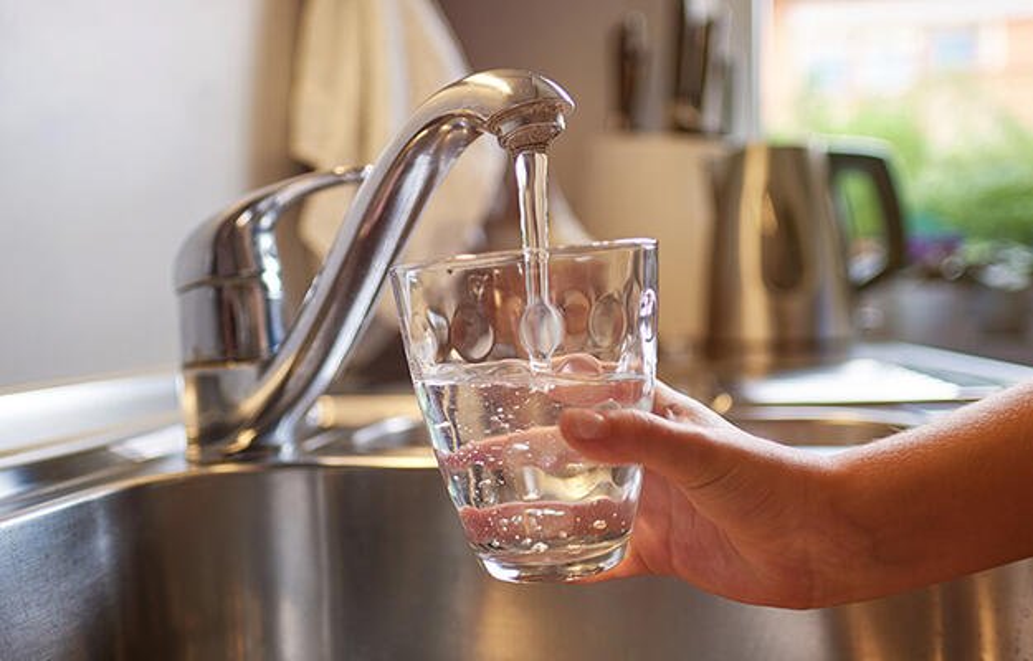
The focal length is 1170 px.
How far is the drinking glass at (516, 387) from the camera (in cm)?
39.0
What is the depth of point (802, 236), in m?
1.40
